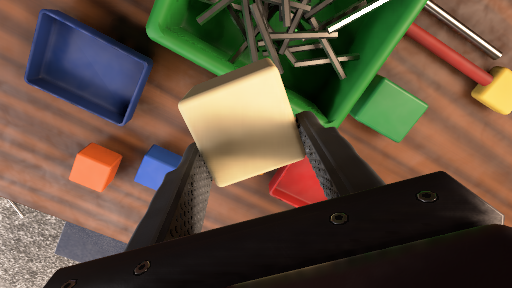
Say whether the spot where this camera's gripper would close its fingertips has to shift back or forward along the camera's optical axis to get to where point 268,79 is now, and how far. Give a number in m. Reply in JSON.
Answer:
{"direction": "back", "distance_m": 0.035}

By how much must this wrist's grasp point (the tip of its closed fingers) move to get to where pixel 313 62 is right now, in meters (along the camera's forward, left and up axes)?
(0.196, -0.080, 0.110)

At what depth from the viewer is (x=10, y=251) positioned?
1497mm

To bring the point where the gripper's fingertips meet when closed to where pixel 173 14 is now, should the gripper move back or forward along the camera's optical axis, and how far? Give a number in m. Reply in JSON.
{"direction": "forward", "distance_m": 0.169}

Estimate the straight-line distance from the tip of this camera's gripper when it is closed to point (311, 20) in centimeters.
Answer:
24.3

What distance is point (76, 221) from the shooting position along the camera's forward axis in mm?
583

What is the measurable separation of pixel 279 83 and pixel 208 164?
6.4 centimetres

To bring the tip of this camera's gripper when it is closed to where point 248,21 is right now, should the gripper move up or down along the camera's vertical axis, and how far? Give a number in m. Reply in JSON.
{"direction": "up", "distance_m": 0.149}

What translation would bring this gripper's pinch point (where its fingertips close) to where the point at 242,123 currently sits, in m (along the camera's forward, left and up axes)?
(-0.026, 0.006, 0.011)

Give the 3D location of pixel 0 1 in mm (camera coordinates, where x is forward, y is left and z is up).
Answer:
(420, 383, 214)

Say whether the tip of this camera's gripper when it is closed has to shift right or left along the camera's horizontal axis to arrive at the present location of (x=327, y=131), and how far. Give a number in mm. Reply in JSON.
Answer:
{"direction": "right", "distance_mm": 37}

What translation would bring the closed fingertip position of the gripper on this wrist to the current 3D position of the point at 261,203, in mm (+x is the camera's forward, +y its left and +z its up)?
(392, -13, -123)

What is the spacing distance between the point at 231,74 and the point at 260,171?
64mm

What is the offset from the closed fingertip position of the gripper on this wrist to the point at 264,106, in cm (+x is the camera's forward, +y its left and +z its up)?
(-3.0, -0.7, 2.0)

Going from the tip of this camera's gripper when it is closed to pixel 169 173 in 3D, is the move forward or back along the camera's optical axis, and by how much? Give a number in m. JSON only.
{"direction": "back", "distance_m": 0.038}

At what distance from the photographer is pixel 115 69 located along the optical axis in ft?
1.505

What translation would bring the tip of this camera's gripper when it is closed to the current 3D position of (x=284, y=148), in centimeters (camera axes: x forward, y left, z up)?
(-2.0, -1.9, -0.3)

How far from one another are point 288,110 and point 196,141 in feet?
0.184

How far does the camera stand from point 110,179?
1.693 feet

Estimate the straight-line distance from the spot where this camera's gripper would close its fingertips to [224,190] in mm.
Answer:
394
